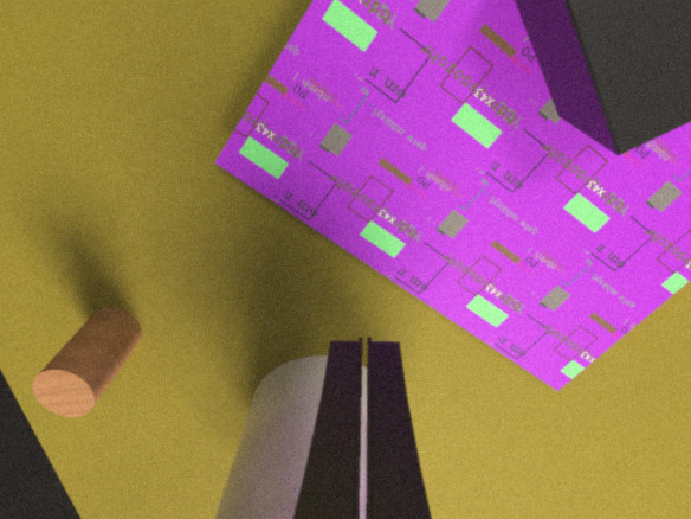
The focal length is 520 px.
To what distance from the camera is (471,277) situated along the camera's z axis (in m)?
0.191

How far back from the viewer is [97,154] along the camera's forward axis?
0.623 ft

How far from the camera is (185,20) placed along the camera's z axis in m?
0.167

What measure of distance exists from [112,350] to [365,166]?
4.77 inches

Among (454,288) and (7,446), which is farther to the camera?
(7,446)

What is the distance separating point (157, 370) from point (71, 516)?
1.767 ft

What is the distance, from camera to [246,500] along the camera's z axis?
0.166 metres

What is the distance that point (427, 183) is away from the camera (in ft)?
0.577

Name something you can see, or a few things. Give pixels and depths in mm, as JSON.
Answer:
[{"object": "cylinder", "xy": [88, 363], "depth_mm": 190}, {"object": "book", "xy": [479, 171], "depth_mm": 173}, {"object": "mug", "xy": [277, 457], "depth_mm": 177}, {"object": "block", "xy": [632, 50], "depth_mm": 110}]

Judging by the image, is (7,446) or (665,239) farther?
(7,446)

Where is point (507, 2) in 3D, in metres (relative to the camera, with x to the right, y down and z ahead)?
(0.047, -0.075, 0.150)

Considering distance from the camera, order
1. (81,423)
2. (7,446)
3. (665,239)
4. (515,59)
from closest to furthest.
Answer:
(515,59) → (665,239) → (81,423) → (7,446)

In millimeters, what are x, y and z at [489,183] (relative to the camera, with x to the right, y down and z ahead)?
(49, -26, 174)

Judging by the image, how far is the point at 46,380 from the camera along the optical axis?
18.6cm

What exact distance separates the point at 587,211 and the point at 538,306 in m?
0.040

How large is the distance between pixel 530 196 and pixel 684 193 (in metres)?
0.051

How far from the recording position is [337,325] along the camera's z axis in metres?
0.217

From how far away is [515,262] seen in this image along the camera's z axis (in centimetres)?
18.7
